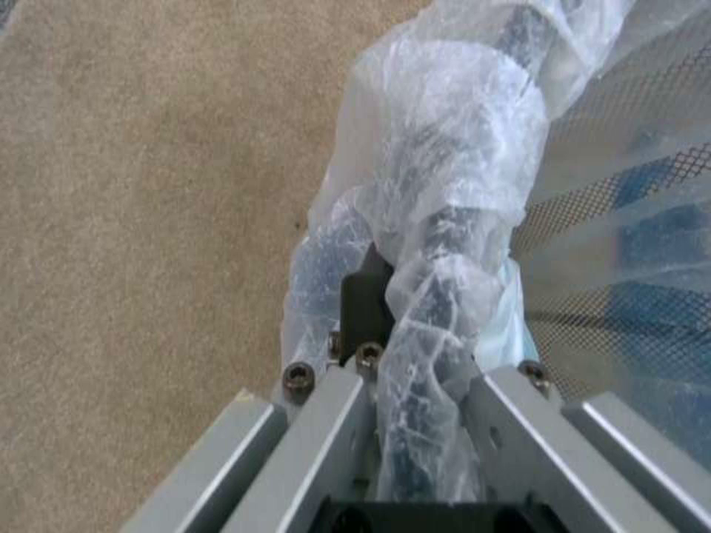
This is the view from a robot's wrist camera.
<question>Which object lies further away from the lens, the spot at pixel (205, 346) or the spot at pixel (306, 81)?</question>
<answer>Farther: the spot at pixel (306, 81)</answer>
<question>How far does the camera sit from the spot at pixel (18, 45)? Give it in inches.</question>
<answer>Looks like 15.3 in.</answer>
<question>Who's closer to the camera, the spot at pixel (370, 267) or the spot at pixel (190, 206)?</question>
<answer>It looks like the spot at pixel (370, 267) is nearer.</answer>
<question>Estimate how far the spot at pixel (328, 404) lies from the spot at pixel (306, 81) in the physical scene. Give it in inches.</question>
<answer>Around 16.6 in, point to point.</answer>
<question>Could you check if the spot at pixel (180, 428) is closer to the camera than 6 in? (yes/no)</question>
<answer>no</answer>
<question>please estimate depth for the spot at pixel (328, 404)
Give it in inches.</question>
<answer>3.4 in or so.</answer>
